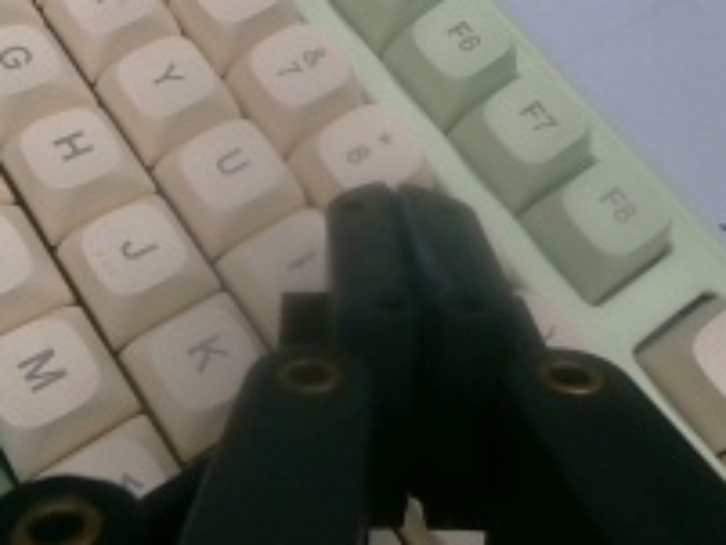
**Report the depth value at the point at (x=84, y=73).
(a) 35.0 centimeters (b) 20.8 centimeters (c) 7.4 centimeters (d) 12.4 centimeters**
d

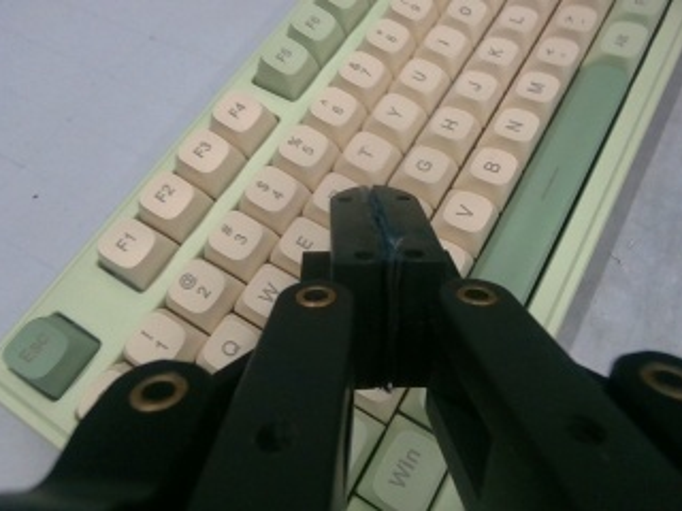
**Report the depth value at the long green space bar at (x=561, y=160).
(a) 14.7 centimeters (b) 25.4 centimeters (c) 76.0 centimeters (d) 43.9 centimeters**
a

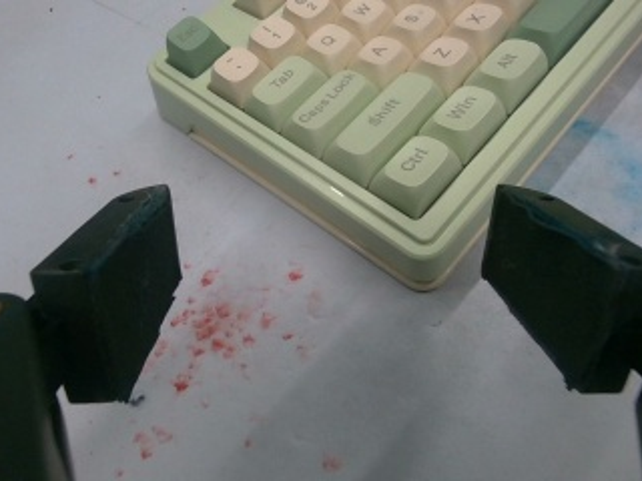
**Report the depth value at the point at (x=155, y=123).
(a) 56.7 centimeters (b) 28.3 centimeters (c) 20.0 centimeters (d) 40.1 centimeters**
c

